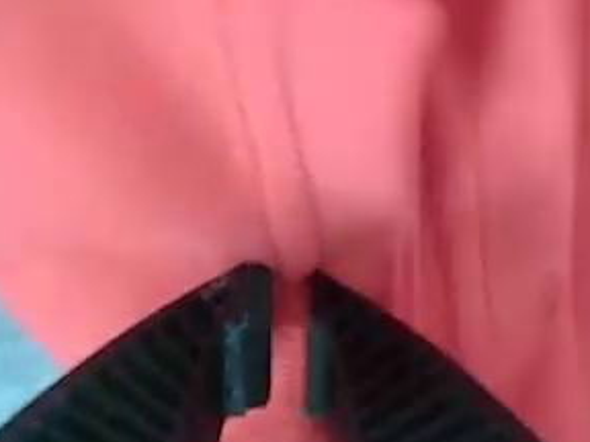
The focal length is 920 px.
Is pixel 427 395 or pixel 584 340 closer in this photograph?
pixel 427 395

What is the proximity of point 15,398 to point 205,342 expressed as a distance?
0.200ft

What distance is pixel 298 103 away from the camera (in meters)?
0.116

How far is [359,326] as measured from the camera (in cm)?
12.0

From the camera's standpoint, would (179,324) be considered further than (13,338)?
No

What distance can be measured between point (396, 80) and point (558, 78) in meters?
0.019

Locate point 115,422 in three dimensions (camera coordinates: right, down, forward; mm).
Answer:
(-19, 21, 101)

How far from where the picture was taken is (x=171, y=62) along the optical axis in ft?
0.378

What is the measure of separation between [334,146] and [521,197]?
0.025 meters

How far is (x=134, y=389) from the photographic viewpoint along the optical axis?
4.20 inches

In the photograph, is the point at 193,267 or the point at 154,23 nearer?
the point at 154,23

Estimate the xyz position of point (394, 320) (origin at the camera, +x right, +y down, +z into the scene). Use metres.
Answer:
(0.013, 0.013, 0.120)

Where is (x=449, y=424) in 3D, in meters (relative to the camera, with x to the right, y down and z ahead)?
(0.017, 0.022, 0.101)

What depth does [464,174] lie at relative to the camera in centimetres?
11.9

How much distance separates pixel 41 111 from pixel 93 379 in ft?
0.120

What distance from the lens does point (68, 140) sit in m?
0.124

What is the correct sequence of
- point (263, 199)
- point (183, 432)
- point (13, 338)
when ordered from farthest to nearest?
point (13, 338) → point (263, 199) → point (183, 432)

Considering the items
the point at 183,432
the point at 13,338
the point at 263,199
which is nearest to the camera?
the point at 183,432

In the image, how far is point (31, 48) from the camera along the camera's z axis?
0.379 ft

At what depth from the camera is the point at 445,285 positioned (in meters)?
0.129

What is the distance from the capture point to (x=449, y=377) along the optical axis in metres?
0.109

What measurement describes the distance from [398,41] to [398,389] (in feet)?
0.133
